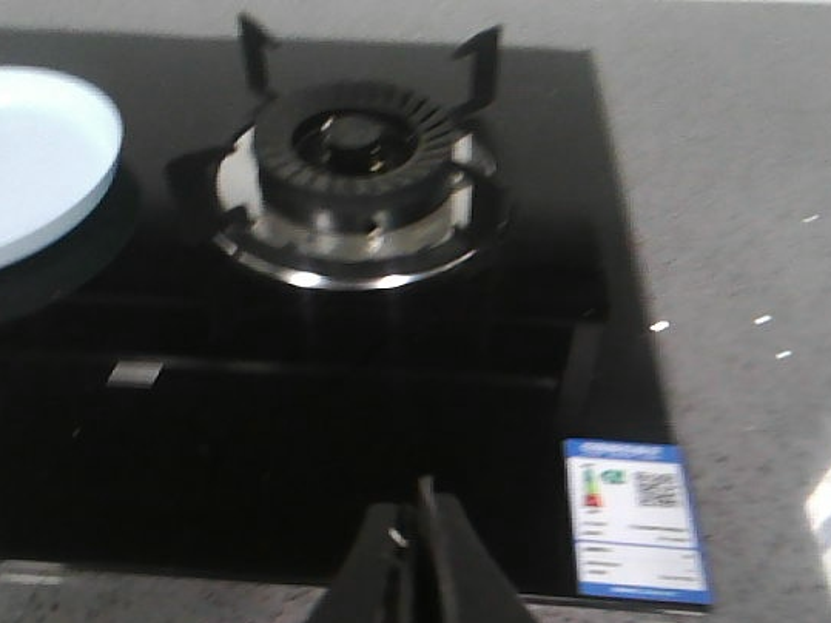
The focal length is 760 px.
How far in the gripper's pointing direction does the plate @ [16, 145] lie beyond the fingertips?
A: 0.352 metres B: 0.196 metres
A: 0.352 metres
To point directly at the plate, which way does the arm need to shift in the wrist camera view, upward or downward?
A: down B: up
B: up
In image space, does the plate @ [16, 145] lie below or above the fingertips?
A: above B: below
A: above
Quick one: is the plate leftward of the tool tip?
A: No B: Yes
B: Yes
